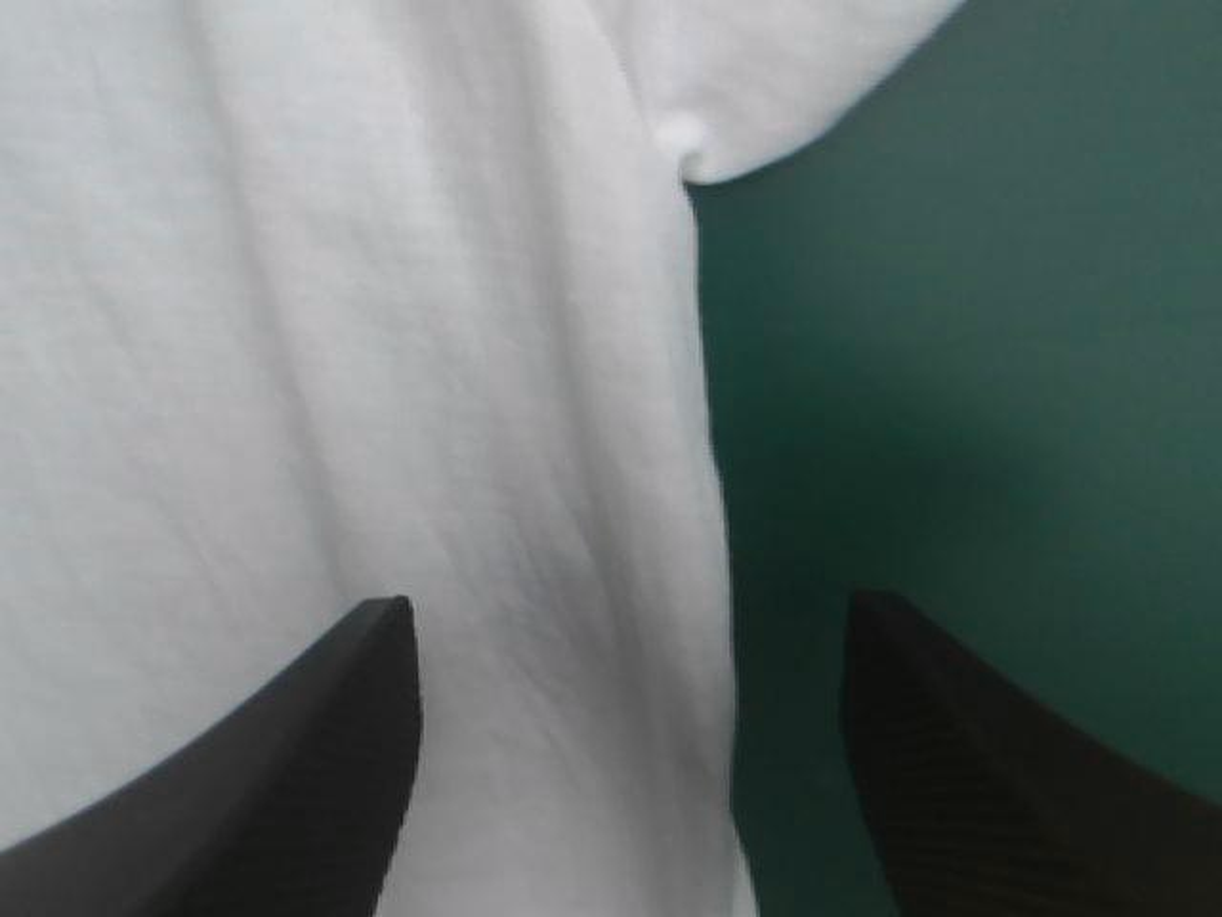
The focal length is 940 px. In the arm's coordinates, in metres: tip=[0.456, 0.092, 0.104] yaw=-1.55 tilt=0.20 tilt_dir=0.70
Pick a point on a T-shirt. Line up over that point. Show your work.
T-shirt: at (350, 329)
Going straight down, the gripper lands at: (633, 605)
Offset right in the picture: about -0.040 m
Offset up in the picture: about 0.041 m
Picture right, in the arm's axes = (cos(yaw), sin(yaw)) = (cos(-1.55), sin(-1.55)) = (0.021, -1.000)
Picture up, in the arm's axes = (-sin(yaw), cos(yaw)) = (1.000, 0.021)
Move = offset right * picture right + offset up * picture up = -0.040 * (0.021, -1.000) + 0.041 * (1.000, 0.021) = (0.040, 0.041) m
Goal = tip + move = (0.456, 0.092) + (0.040, 0.041) = (0.496, 0.133) m
Distance to move = sqrt(0.040^2 + 0.041^2) = 0.057 m
Lined up before moving (within 0.02 m)? 0.057 >= 0.02, so no
